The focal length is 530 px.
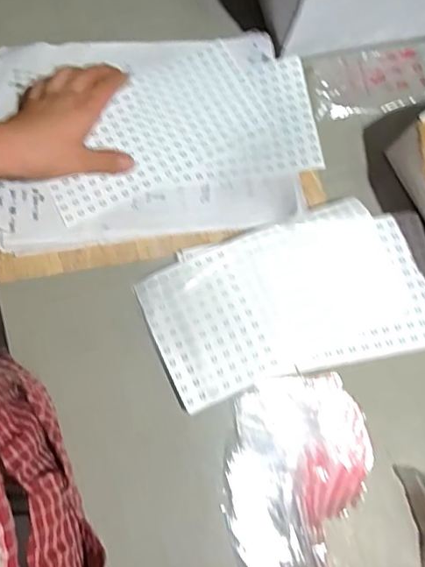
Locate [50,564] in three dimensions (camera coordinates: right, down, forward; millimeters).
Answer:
(-104, 172, 345)

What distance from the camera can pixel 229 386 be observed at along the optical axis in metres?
0.48

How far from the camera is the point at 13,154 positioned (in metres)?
0.40

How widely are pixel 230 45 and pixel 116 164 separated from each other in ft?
0.60

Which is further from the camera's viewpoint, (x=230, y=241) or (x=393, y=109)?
(x=393, y=109)

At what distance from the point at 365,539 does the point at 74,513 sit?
264 millimetres

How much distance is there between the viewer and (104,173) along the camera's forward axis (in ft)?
1.64

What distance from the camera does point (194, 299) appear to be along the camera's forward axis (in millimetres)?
487

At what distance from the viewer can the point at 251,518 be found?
463mm

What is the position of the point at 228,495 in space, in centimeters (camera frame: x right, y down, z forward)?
(1.0, 17.1, 46.6)

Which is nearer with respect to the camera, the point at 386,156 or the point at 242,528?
the point at 242,528

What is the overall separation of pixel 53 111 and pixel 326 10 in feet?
0.89

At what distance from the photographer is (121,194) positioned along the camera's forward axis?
1.638 feet

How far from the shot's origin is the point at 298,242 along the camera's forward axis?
0.50m

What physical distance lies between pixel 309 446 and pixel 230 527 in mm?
92

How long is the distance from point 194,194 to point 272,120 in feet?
0.36

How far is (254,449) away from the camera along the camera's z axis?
467 millimetres

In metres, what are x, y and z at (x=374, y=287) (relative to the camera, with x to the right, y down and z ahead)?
(0.147, -0.002, 0.513)

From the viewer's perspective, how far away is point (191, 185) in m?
0.51

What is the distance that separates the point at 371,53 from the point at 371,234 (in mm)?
205
